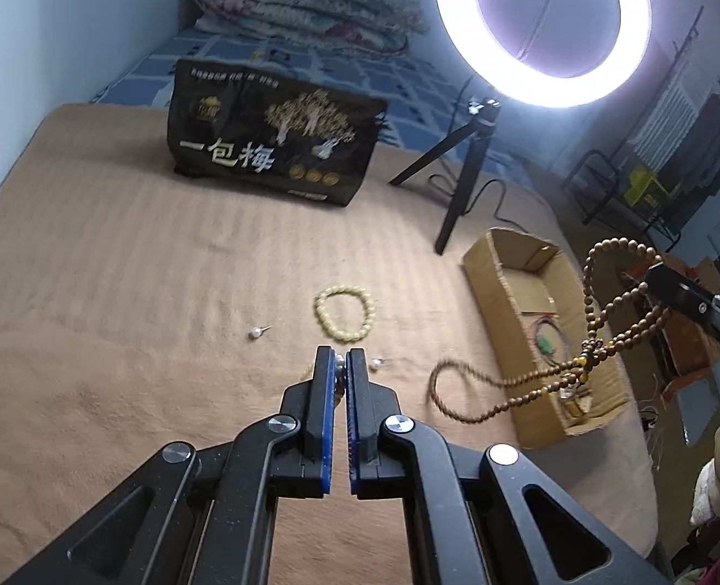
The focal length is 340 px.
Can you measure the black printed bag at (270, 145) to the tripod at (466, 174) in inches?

9 inches

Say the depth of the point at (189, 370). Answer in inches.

9 inches

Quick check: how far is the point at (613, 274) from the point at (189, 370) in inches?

76 inches

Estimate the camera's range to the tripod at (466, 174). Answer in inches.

15 inches

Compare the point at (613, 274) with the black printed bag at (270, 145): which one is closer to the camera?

the black printed bag at (270, 145)

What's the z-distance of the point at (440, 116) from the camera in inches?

32 inches

